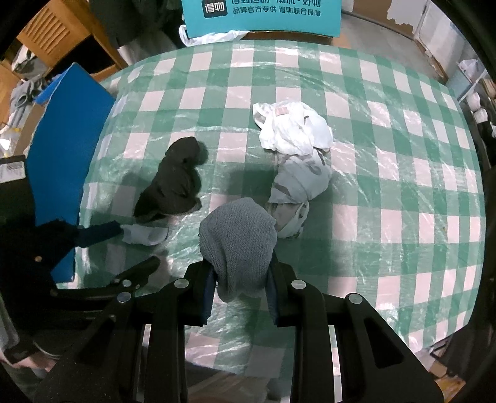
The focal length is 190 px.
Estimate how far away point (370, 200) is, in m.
0.160
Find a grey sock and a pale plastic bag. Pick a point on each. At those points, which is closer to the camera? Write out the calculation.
Grey sock: at (238, 235), depth ~ 9.9 cm
Pale plastic bag: at (210, 38), depth ~ 30.3 cm
Compare the depths: 9.9 < 30.3
Closer: grey sock
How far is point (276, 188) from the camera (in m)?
0.143
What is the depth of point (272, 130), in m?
0.166
